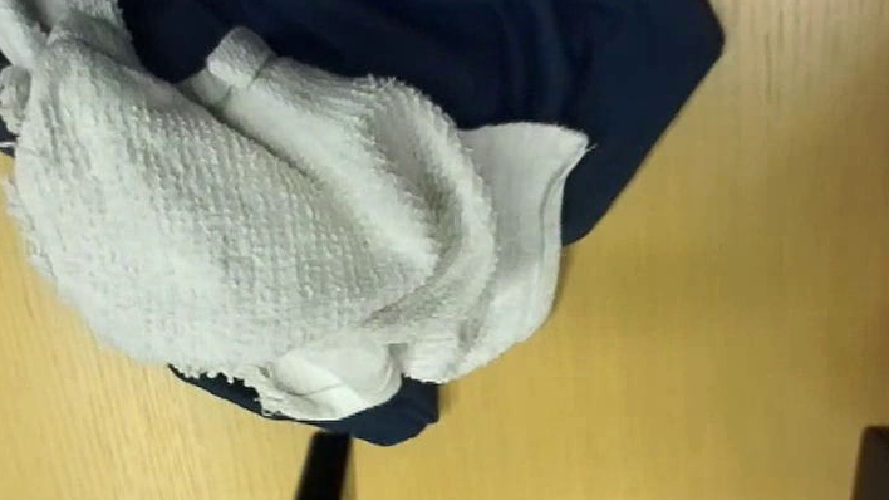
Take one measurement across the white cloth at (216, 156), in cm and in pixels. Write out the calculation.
Physical size ≈ 12.1 cm
Endpoints: (138, 357), (262, 41)
Size in pixels = √((262 − 138)² + (357 − 41)²) = 339 px
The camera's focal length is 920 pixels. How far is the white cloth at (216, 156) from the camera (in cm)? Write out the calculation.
Depth = focal length × physical size / size in pixels = 920 × 12.1 / 339 = 32.8 cm
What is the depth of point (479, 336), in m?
0.397
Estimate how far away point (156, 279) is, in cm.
30.9
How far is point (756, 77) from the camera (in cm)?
37.6
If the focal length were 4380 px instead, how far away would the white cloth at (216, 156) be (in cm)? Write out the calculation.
Depth = focal length × physical size / size in pixels = 4380 × 12.1 / 339 = 156.3 cm
